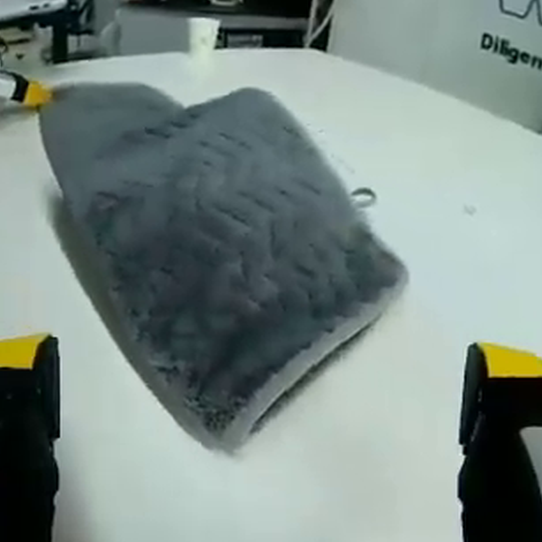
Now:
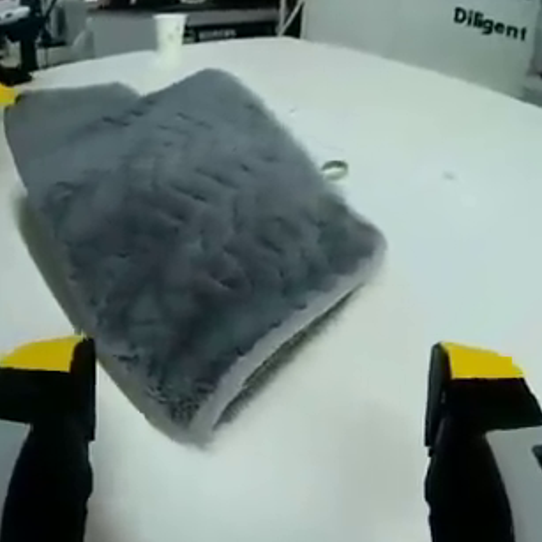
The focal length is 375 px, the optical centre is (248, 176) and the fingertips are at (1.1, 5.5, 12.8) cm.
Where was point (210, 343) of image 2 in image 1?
[246, 360]
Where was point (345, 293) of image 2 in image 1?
[368, 321]
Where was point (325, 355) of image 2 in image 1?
[348, 377]
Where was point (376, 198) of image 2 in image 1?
[400, 227]
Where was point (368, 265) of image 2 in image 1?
[389, 295]
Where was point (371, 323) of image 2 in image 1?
[392, 349]
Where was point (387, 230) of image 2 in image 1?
[409, 261]
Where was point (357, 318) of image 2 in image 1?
[377, 344]
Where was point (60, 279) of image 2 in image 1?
[102, 289]
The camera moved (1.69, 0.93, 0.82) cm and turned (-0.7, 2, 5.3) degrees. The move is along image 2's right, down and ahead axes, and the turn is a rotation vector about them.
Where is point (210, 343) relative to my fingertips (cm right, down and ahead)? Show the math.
Same point in image 1: (246, 360)
Lens distortion: too large to triangulate
Estimated depth: about 13.0 cm
Right of the camera: about -1.4 cm
Down from the camera: about 6.3 cm
Offset = (right, down, depth) - fingertips = (-1.4, 6.3, 13.0) - (1.1, 5.5, 12.8) = (-2.5, 0.8, 0.2) cm
Would the fingertips close on that exact spot? maybe
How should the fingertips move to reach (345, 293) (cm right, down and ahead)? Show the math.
Same point in image 1: (368, 321)
Lens distortion: too large to triangulate
Estimated depth: about 17.6 cm
Right of the camera: about 4.8 cm
Down from the camera: about 5.8 cm
Offset = (right, down, depth) - fingertips = (4.8, 5.8, 17.6) - (1.1, 5.5, 12.8) = (3.7, 0.3, 4.8) cm
Would the fingertips close on that exact spot? no
